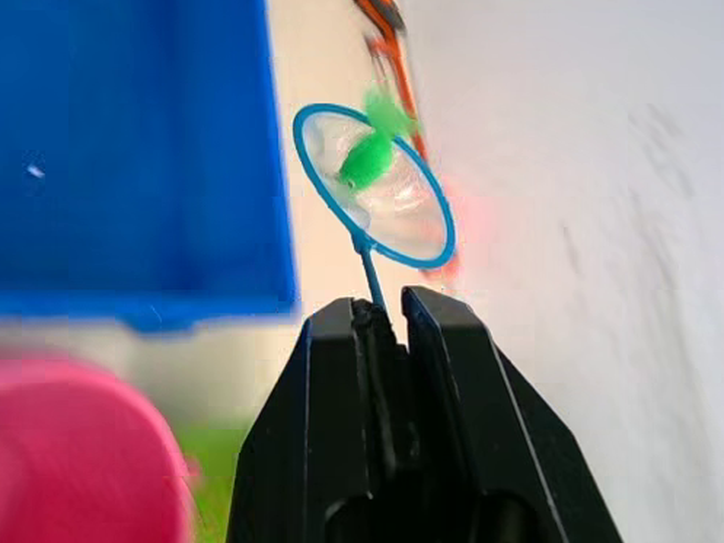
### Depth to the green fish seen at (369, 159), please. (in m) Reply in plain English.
0.195 m or so.

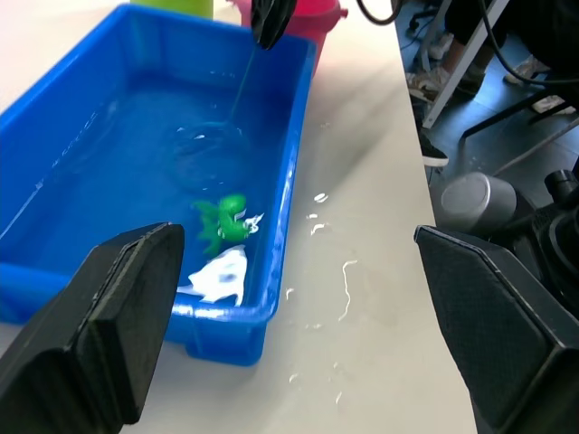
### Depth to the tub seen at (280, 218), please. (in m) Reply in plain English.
0.204 m or so.

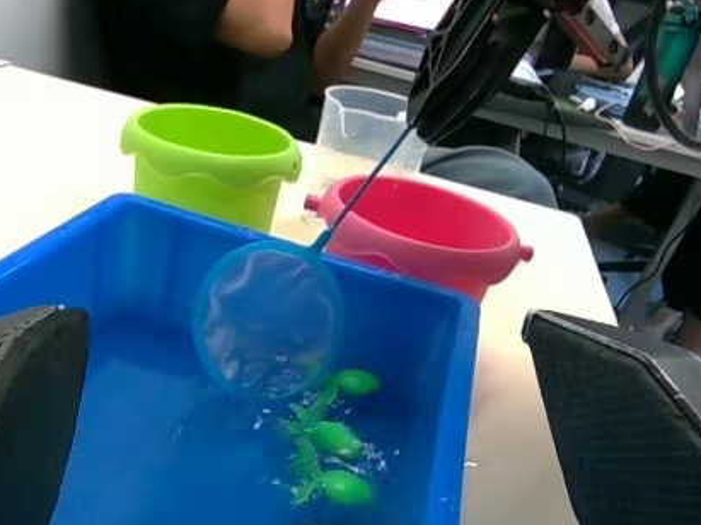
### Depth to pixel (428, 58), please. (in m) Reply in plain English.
0.311 m or so.

